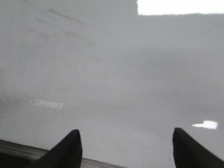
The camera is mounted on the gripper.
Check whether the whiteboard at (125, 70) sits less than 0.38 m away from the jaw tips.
yes
